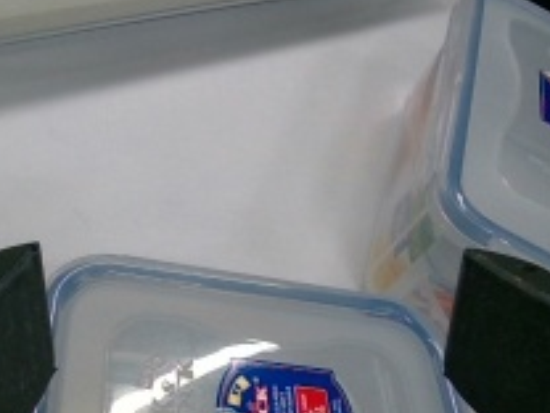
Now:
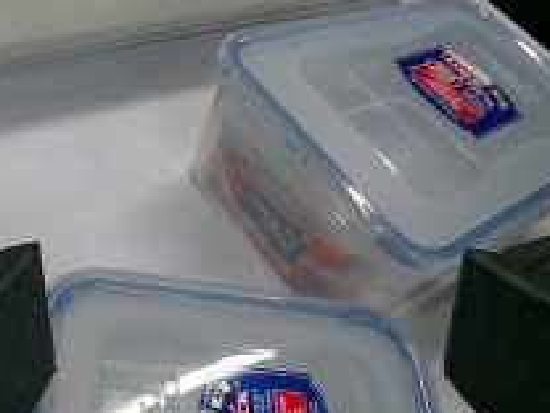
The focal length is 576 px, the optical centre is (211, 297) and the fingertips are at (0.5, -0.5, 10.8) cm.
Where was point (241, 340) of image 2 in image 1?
[259, 332]
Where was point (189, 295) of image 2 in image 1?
[203, 284]
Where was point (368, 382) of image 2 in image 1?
[393, 379]
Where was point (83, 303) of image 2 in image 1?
[91, 290]
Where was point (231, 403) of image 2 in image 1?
[249, 400]
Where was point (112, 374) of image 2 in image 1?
[123, 367]
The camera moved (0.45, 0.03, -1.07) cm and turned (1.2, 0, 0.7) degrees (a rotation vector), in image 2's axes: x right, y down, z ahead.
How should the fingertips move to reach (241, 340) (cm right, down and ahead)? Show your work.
Same point in image 1: (259, 332)
Lens distortion: small
With the camera's turn undone = (259, 332) rotated by (-1.2, 0, -0.7) degrees = (260, 344)
Disparity in x = 260 - 241 = 19 px
Pixels from centre = 260 - 211 = 49 px
Depth = (focal length * move right - pixels from centre * move ahead) / disparity = (576 * 0.45 - 49 * (-1.07)) / 19 = (259.2 - (-52.43)) / 19 = 311.63 / 19 = 16.4 cm
Right of the camera = (x - centre x) * depth / focal length = (241 - 211) * 16.4 / 576 = 0.9 cm
Down from the camera = (y - centre y) * depth / focal length = (340 - 297) * 16.4 / 576 = 1.2 cm
Offset = (right, down, depth) - fingertips = (0.9, 1.2, 16.4) - (0.5, -0.5, 10.8) = (0.4, 1.7, 5.6) cm
Between the fingers? no
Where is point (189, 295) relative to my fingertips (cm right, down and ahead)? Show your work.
Same point in image 1: (203, 284)
Lens distortion: small
With the camera's turn undone = (203, 284) rotated by (-1.2, 0, -0.7) degrees = (203, 296)
Disparity in x = 203 - 189 = 14 px
Pixels from centre = 203 - 211 = -8 px
Depth = (focal length * move right - pixels from centre * move ahead) / disparity = (576 * 0.45 - (-8) * (-1.07)) / 14 = (259.2 - 8.56) / 14 = 250.64 / 14 = 17.9 cm
Right of the camera = (x - centre x) * depth / focal length = (189 - 211) * 17.9 / 576 = -0.7 cm
Down from the camera = (y - centre y) * depth / focal length = (295 - 297) * 17.9 / 576 = -0.1 cm
Offset = (right, down, depth) - fingertips = (-0.7, -0.1, 17.9) - (0.5, -0.5, 10.8) = (-1.2, 0.4, 7.1) cm
Between the fingers? no
